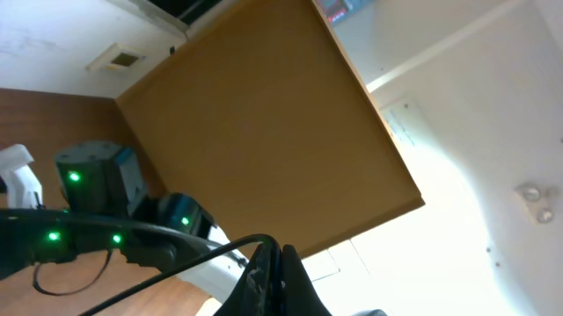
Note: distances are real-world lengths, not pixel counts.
The segment joining pixel (491,38) and pixel (427,120) has a length of 74.1 cm.
Relative to the camera, pixel (138,16) sits at a depth of 73.7 cm.
Comparing pixel (491,294) with pixel (251,178), the nearer to the camera is pixel (251,178).
The z-distance from the camera to pixel (491,38) is 213.5 cm.
The image puts pixel (155,40) at a depth of 87.3 cm.
The distance of pixel (138,16) from pixel (110,161) is about 62.8 cm.
Weighing pixel (110,161) against pixel (427,120) for camera distance, the nearer is pixel (110,161).
distance from pixel (155,40) to pixel (251,178) is roughly 53.5 cm
